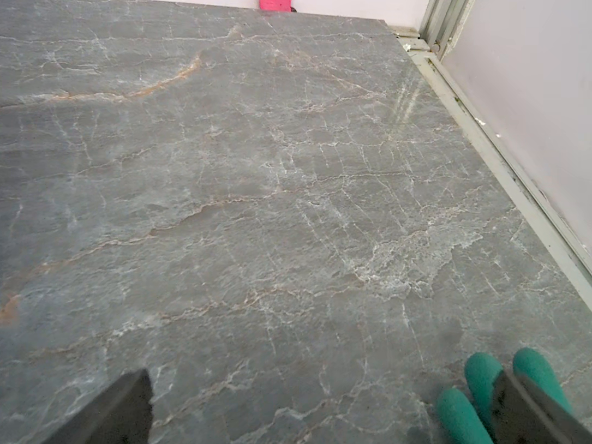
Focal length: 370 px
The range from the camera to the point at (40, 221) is 19.7 centimeters.
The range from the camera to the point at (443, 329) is 19.3 centimeters.
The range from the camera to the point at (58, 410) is 15.1 centimeters.
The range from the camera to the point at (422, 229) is 23.2 centimeters.
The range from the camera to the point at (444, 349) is 18.7 centimeters.
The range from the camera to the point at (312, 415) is 16.2 centimeters.
